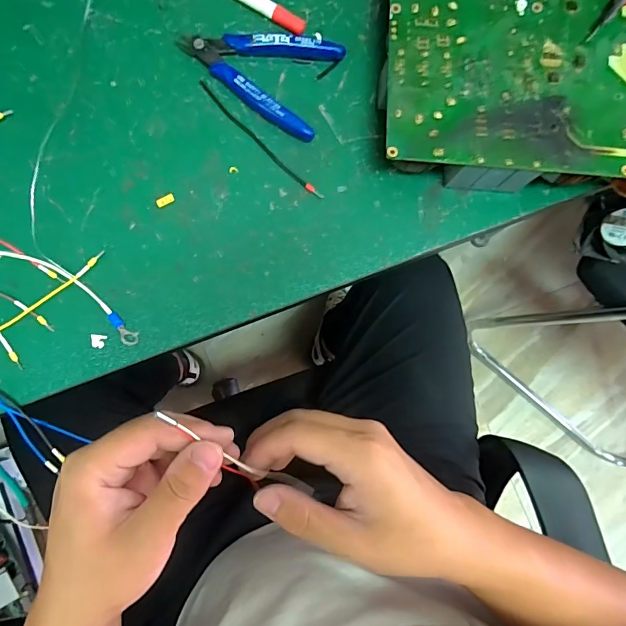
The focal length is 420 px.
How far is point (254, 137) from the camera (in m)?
0.312
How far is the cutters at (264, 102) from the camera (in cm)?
31.4
